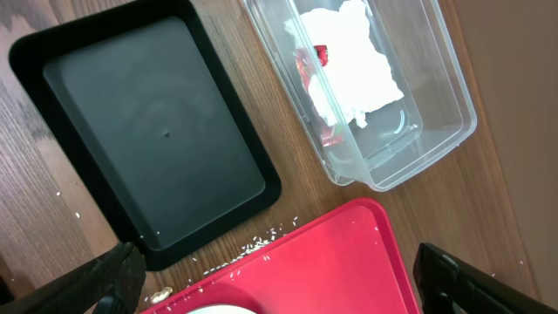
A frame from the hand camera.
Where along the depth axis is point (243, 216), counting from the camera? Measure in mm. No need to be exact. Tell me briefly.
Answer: Roughly 372 mm from the viewpoint.
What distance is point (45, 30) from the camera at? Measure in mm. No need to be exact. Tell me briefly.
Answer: 280 mm, roughly.
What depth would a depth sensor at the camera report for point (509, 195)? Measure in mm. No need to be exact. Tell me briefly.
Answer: I'd estimate 539 mm.
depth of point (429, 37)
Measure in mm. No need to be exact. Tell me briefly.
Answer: Its depth is about 363 mm.
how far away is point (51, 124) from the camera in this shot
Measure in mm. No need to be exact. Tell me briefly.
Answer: Approximately 296 mm.
